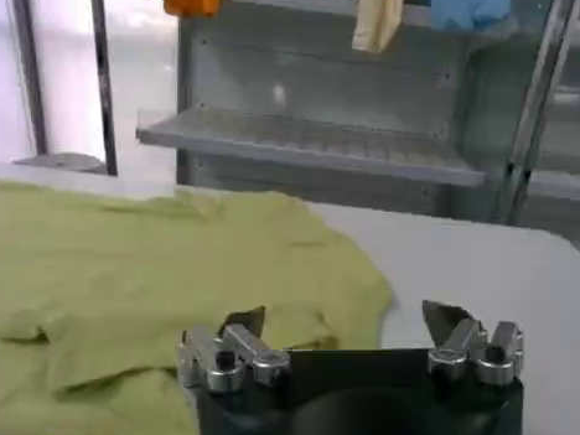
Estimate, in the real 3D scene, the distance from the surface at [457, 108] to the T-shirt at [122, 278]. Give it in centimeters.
123.0 centimeters
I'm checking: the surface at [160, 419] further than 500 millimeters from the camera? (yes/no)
no
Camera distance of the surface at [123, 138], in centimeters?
117.0 centimeters
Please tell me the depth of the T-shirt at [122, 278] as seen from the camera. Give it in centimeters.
33.9 centimeters
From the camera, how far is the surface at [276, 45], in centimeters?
131.1 centimeters
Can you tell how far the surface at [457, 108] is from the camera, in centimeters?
128.5 centimeters
